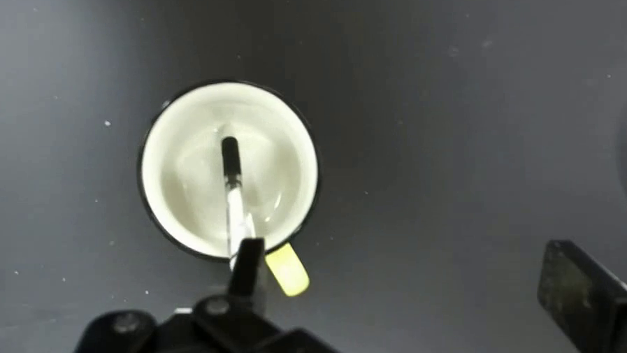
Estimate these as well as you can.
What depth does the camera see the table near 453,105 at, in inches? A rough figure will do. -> 15in
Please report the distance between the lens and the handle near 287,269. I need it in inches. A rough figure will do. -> 11in
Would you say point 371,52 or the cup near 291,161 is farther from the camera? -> point 371,52
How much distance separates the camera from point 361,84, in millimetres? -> 375mm
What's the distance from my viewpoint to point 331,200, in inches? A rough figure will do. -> 14in
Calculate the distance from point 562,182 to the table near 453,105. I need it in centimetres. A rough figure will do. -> 10cm
